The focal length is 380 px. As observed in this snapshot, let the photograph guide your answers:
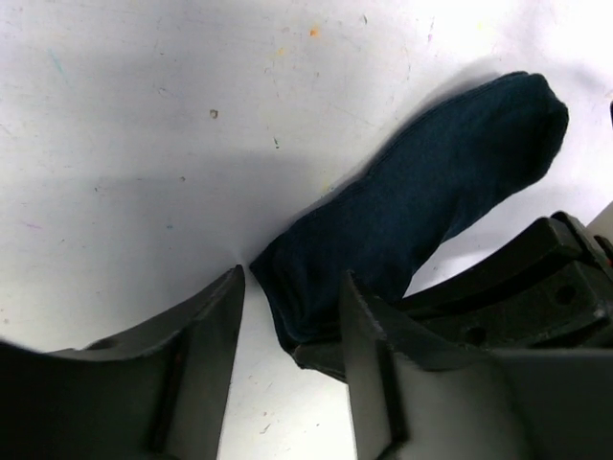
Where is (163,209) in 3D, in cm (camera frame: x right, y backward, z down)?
(-4.6, -12.2, -0.8)

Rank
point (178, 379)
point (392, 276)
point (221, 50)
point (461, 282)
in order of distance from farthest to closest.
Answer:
point (392, 276) → point (461, 282) → point (221, 50) → point (178, 379)

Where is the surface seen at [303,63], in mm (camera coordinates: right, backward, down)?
(-1, -127, -57)

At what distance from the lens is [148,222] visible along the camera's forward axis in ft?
0.40

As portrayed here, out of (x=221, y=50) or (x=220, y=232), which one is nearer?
(x=221, y=50)

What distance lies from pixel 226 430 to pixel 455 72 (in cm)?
21.0

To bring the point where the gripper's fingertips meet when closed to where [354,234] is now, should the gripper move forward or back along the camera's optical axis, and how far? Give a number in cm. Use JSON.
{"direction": "forward", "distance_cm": 2.1}

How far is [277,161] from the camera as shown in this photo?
0.14 meters

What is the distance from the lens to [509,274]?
0.14 meters

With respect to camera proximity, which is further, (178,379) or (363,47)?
(363,47)

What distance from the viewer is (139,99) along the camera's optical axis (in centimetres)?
10.4

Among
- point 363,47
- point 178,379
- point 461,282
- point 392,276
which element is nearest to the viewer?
point 178,379

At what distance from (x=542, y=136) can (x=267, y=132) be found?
16.7 centimetres

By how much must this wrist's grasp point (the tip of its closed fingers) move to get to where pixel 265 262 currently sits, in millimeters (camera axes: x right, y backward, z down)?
(-10, -4, -6)

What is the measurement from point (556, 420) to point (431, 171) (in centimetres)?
16.2

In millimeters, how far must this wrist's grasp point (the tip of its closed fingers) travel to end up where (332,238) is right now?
28

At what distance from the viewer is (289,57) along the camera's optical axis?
0.12 meters

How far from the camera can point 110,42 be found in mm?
94

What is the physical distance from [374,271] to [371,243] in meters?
0.02

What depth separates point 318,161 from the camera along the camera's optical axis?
0.15 m

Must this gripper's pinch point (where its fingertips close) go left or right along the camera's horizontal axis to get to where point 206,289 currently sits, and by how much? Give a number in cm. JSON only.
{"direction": "left", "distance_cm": 2.5}

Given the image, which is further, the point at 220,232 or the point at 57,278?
the point at 220,232

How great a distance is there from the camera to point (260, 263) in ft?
0.50

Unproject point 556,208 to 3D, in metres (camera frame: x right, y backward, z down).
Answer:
(0.213, -0.315, -0.020)

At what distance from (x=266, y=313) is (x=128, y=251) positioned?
2.81 inches

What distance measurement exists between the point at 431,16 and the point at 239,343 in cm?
16.0

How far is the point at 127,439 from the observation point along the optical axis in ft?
0.19
